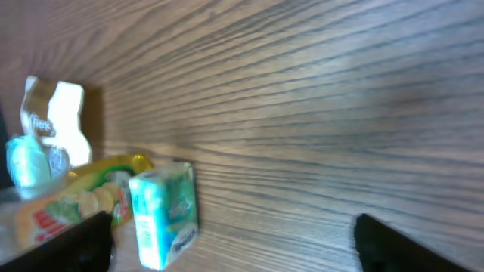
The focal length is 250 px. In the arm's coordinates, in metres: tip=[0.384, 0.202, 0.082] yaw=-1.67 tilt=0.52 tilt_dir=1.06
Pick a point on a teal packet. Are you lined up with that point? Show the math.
Teal packet: at (162, 187)
Where the gripper would land: (299, 159)
Error right in the picture ≈ -0.093 m
Error up in the picture ≈ -0.026 m
Picture right, in the arm's axes = (cos(yaw), sin(yaw)) = (cos(-1.67), sin(-1.67)) = (-0.099, -0.995)
Picture up, in the arm's axes = (-sin(yaw), cos(yaw)) = (0.995, -0.099)
Move = error right × picture right + error up × picture up = -0.093 × (-0.099, -0.995) + (-0.026) × (0.995, -0.099) = (-0.017, 0.095) m
Target = tip + move = (0.384, 0.202) + (-0.017, 0.095) = (0.367, 0.297) m
Length of the move = √((-0.017)² + 0.095²) = 0.097 m
Lined up (within 0.02 m)? 0.097 ≥ 0.02, so no
